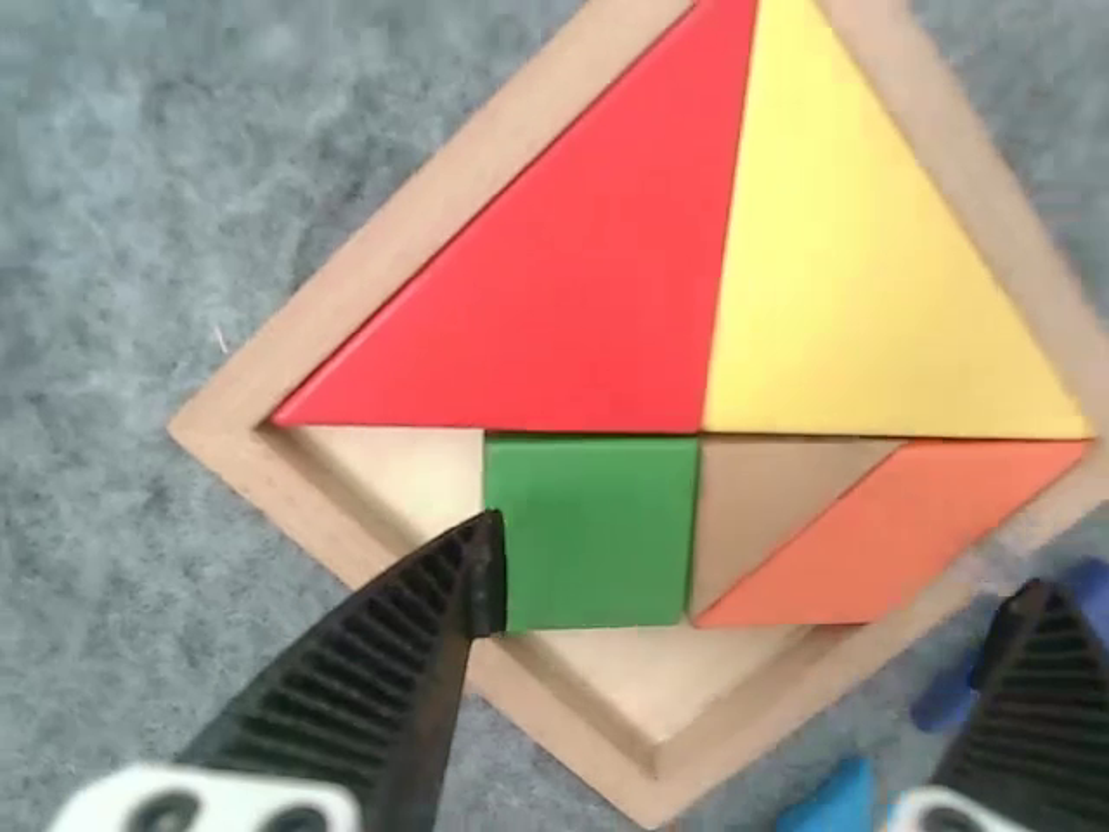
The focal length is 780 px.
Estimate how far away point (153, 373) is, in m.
0.130
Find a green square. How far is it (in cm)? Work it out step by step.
Location: (590, 529)
Endpoints: (506, 533), (692, 533)
Apparent size = 692 − 506 = 186 px
Physical size ≈ 3.3 cm
Distance = focal length × physical size ÷ apparent size = 780 × 3.3 ÷ 186 = 13.8 cm
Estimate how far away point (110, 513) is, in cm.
13.8
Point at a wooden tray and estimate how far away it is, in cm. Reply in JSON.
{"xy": [416, 234], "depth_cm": 11.9}
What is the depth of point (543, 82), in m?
0.113
